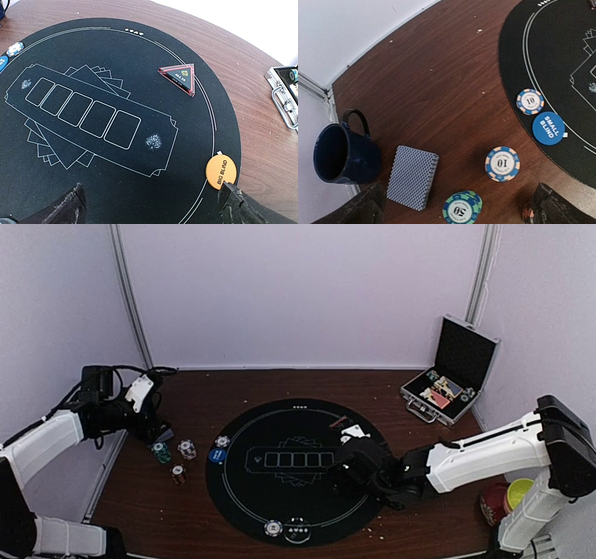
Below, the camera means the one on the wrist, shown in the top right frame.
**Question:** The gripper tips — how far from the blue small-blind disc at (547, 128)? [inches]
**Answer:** 7.4 inches in a straight line.

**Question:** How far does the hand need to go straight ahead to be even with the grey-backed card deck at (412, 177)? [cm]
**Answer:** Roughly 10.9 centimeters.

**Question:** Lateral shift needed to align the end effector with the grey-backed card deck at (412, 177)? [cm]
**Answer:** Estimate: 6.5 centimeters left.

